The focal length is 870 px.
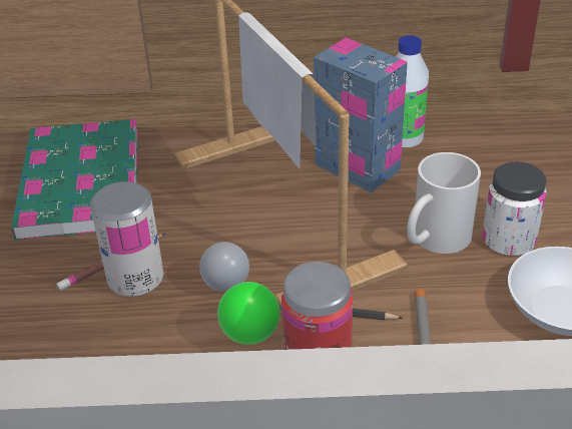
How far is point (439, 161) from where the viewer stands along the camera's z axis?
3.424 ft

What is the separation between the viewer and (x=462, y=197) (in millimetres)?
994

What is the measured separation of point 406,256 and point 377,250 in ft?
0.118

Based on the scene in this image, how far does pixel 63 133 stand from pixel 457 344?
1026 mm

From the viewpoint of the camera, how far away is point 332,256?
1.050 metres

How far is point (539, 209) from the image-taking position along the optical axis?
39.28 inches

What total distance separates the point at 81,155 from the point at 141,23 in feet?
4.166

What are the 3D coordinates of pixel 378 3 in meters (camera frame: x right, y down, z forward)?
(0.306, -0.700, 2.895)

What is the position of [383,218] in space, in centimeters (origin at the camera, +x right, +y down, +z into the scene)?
(12.3, 0.4, 110.1)

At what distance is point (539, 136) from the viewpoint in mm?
1226

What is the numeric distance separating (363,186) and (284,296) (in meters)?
0.318

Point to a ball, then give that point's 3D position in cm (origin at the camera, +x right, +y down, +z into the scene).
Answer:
(223, 266), at (-6.9, 5.7, 97.1)

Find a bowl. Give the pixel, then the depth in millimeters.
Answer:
(568, 291), 986 millimeters

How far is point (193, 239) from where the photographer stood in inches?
42.58

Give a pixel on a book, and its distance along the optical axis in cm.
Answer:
[71, 175], 115.4 cm

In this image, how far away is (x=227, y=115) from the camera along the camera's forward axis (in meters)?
1.186

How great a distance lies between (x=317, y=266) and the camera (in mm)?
886
